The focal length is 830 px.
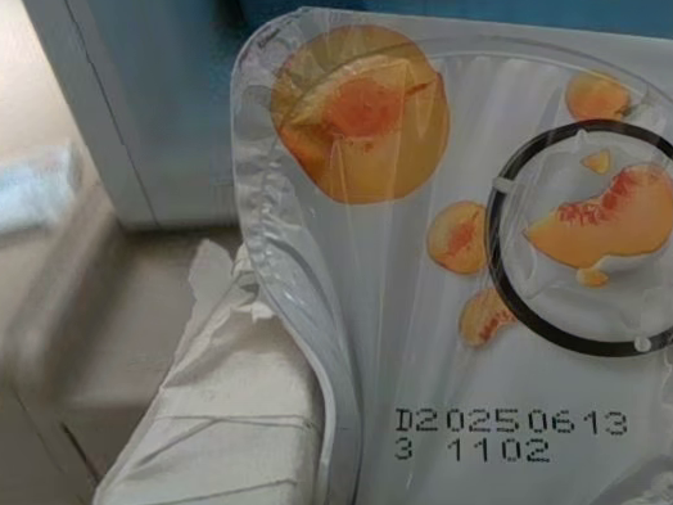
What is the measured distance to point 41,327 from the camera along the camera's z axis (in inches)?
16.90

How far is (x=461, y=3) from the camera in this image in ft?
1.870

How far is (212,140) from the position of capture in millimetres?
480

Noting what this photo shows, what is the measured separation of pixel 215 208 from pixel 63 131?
210mm

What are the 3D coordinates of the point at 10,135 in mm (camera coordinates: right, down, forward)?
(-235, -86, 650)

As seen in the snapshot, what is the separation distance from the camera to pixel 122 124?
0.457m

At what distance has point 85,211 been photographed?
503 millimetres

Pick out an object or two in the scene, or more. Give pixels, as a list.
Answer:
- cup (506, 288)

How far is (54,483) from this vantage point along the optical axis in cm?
47.9

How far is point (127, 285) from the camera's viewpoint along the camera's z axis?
1.572ft

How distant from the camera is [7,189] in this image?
0.577 m

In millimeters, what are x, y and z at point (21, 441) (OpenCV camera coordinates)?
(-157, 95, 451)
